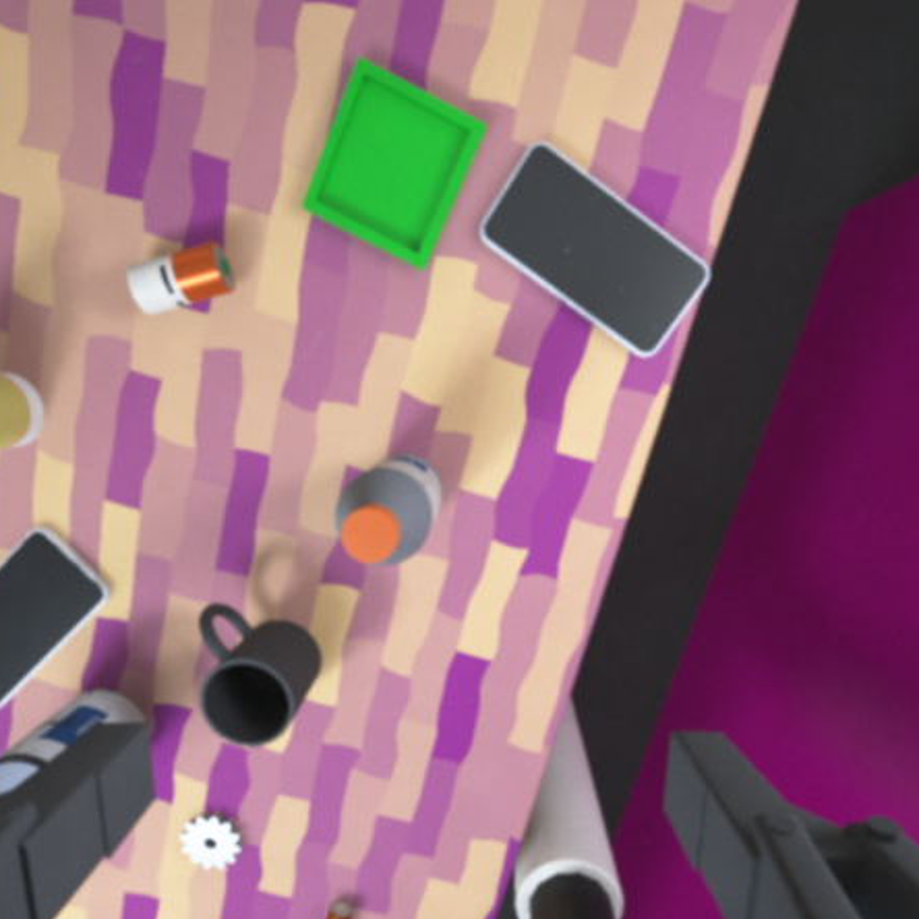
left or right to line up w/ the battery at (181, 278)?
Left.
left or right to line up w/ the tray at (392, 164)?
Left.
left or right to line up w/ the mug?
Left.
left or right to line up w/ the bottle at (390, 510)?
Left.
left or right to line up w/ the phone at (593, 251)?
Right.
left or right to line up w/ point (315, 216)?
Left.
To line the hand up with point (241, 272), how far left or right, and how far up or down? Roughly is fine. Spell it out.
Left by fifteen centimetres, up by sixteen centimetres.
